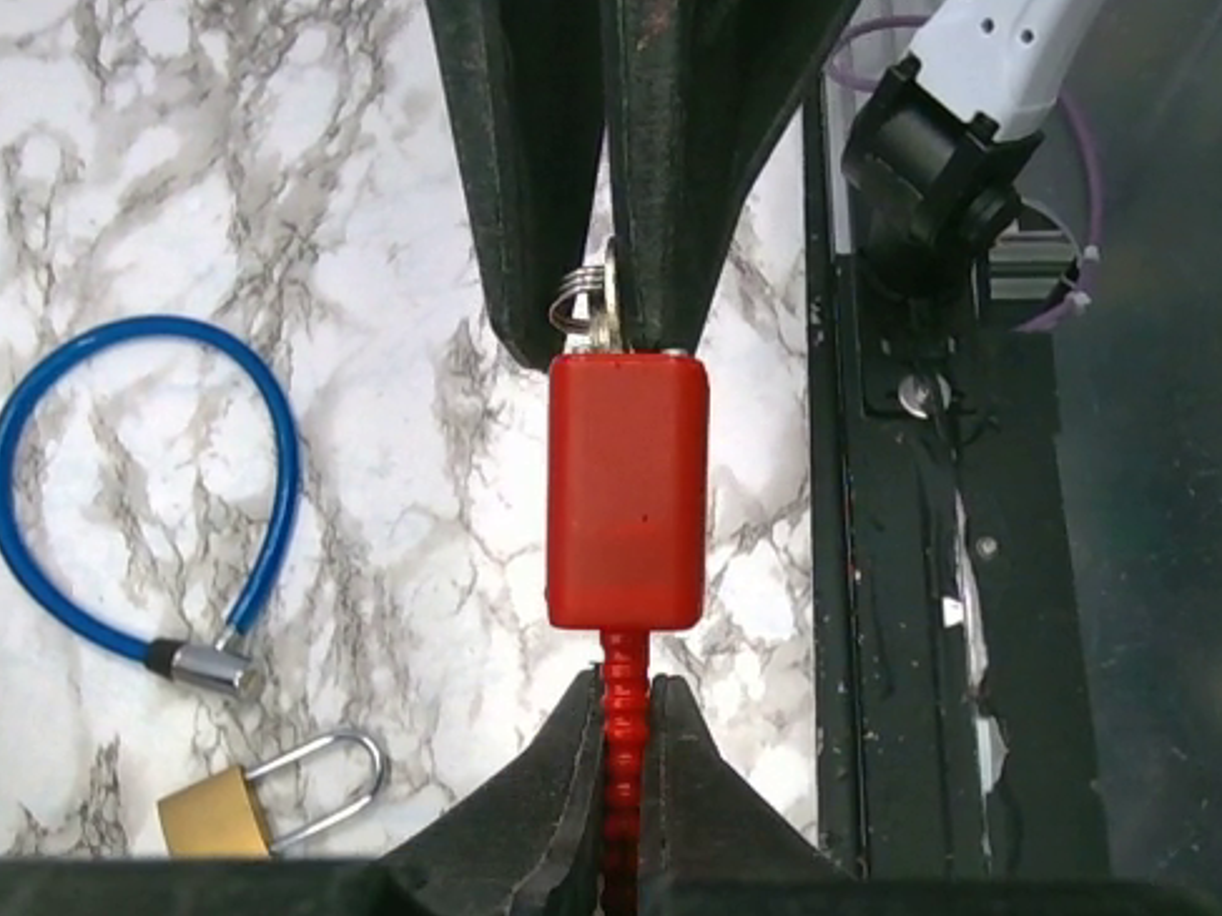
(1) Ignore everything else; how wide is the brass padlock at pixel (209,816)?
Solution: around 4.5 centimeters
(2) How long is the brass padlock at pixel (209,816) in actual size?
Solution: around 11.7 centimeters
